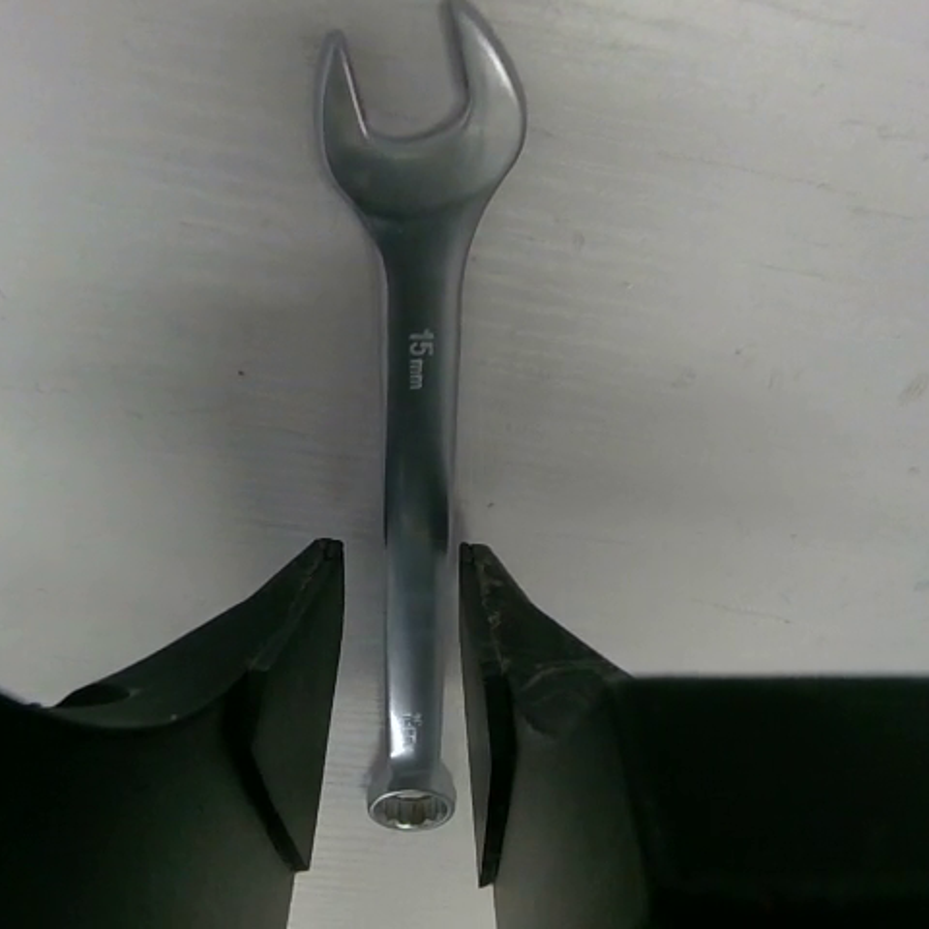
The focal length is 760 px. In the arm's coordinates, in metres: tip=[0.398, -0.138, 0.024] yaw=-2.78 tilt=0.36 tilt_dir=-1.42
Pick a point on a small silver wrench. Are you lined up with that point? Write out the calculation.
Small silver wrench: at (422, 349)
Where the gripper would land: (398, 545)
Error right in the image ≈ 0.005 m
Error up in the image ≈ 0.042 m
Image right, in the arm's axes = (cos(yaw), sin(yaw)) = (cos(-2.78), sin(-2.78)) = (-0.935, -0.354)
Image up, in the arm's axes = (-sin(yaw), cos(yaw)) = (0.354, -0.935)
Move = error right × image right + error up × image up = 0.005 × (-0.935, -0.354) + 0.042 × (0.354, -0.935) = (0.010, -0.041) m
Target = tip + move = (0.398, -0.138) + (0.010, -0.041) = (0.408, -0.179) m
Distance to move = √(0.010² + (-0.041)²) = 0.042 m
Lined up (within 0.02 m)? 0.042 ≥ 0.02, so no
